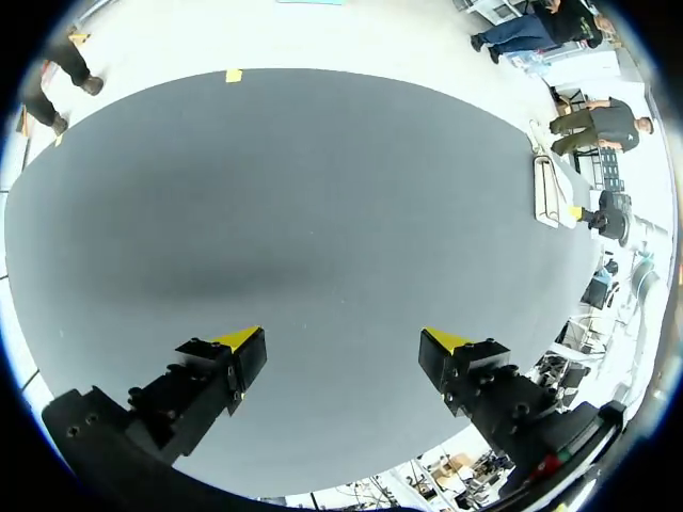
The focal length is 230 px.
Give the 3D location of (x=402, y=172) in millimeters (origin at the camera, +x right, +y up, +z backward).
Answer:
(66, 88, -224)

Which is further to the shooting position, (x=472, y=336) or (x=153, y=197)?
(x=472, y=336)

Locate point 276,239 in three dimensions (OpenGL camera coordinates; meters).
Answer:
(-0.057, 0.013, -0.195)

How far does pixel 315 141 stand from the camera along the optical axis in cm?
19.2

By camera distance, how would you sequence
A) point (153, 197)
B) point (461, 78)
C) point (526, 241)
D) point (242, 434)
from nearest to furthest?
point (153, 197), point (242, 434), point (461, 78), point (526, 241)

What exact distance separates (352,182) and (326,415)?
28.1 cm

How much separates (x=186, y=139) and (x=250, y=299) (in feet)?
0.54

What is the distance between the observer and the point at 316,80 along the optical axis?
18.1cm

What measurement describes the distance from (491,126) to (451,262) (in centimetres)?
24.7

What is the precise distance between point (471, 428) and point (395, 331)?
1.611 ft

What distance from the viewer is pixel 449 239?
257 mm

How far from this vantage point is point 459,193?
0.834ft

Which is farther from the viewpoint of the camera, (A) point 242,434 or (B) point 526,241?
(B) point 526,241

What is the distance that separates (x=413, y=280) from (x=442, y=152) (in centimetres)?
16.1

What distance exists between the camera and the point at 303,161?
0.19m

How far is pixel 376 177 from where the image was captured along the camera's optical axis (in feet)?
0.71

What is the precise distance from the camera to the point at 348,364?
0.774 ft

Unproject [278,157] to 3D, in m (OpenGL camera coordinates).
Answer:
(-0.057, 0.087, -0.184)

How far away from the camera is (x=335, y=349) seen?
22.8cm

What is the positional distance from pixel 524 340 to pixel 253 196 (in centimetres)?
63.8

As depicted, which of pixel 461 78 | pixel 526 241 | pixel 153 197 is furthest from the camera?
pixel 526 241

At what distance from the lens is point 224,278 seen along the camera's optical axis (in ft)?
0.60

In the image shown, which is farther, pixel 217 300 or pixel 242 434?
pixel 242 434
